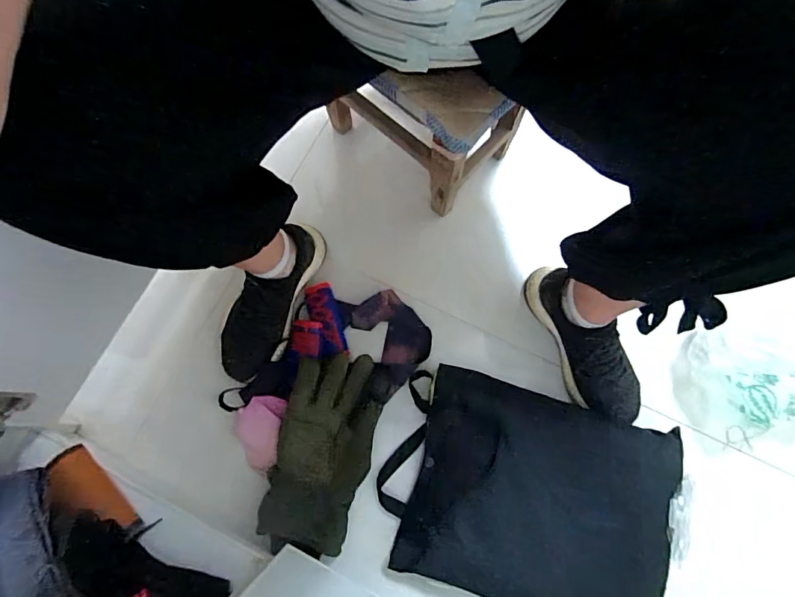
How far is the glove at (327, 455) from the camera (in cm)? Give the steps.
Opposite edges: (362, 354), (309, 549)
Real size ≈ 27.4 cm
Size in pixels = √((362 − 309)² + (549 − 354)²) = 202 px
Focal length ≈ 450 px
Distance from the camera = focal length × real size ÷ size in pixels = 450 × 27.4 ÷ 202 = 61.0 cm
